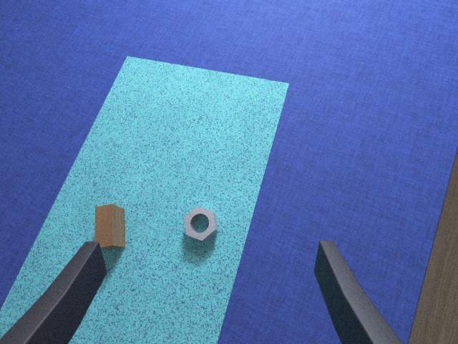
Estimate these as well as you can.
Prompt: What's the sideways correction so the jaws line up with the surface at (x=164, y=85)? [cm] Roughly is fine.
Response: 10 centimetres left

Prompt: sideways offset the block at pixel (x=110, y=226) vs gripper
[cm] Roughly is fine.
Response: 14 centimetres left

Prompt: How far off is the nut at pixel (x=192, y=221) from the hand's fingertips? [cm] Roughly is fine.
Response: Around 23 centimetres

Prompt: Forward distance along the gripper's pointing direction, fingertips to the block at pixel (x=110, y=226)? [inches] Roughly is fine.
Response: Around 7 inches

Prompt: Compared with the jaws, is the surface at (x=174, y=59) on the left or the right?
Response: Left

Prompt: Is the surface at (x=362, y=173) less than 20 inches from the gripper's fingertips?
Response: Yes

